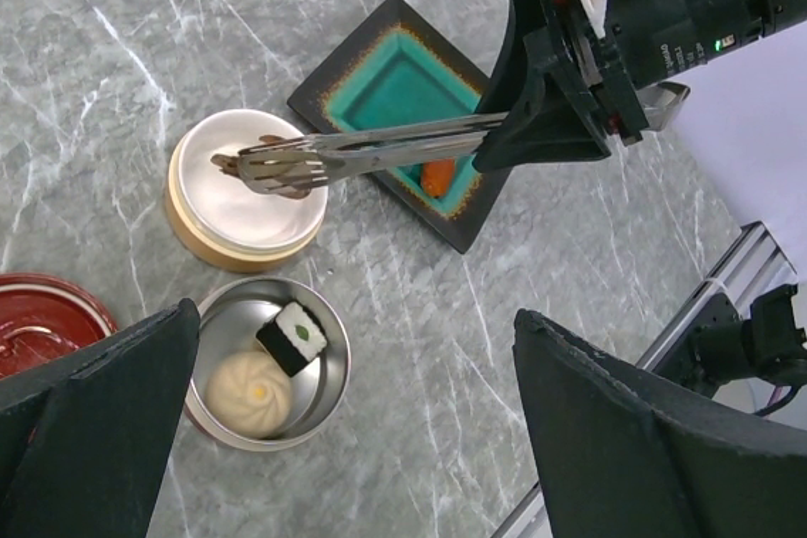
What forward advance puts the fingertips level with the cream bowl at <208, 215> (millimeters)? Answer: 195 mm
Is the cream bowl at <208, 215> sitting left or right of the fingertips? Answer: Left
